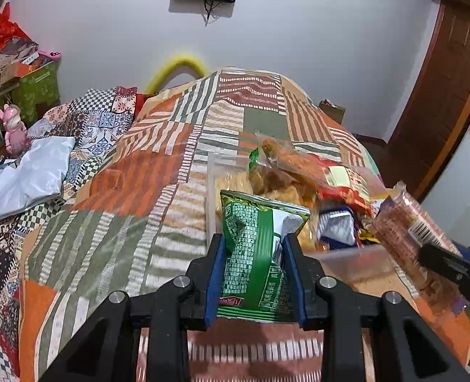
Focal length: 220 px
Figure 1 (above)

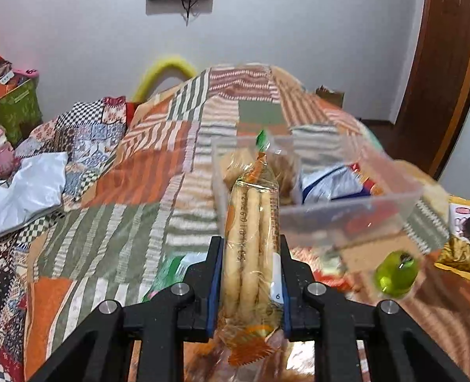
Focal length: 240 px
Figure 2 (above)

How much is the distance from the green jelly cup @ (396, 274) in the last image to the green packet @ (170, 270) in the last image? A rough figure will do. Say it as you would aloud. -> twenty-two centimetres
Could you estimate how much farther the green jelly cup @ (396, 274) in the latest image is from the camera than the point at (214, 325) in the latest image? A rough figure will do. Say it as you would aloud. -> twelve centimetres
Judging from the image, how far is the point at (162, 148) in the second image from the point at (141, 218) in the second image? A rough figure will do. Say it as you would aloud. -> eighteen centimetres
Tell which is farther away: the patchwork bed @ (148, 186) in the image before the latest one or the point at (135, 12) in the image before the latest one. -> the point at (135, 12) in the image before the latest one
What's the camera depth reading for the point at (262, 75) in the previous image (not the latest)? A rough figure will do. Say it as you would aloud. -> sixty-four centimetres
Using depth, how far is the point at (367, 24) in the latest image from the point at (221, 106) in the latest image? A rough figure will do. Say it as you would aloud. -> one hundred eighty centimetres
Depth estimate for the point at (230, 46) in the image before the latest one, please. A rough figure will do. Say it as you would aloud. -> one hundred twenty-six centimetres
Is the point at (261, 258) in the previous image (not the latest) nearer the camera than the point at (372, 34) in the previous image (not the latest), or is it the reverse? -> the point at (261, 258) in the previous image (not the latest)
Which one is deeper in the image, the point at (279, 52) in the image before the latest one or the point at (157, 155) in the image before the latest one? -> the point at (279, 52) in the image before the latest one
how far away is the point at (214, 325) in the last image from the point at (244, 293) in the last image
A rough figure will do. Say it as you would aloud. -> two centimetres
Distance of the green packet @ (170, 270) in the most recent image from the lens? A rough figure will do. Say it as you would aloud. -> twenty-two centimetres
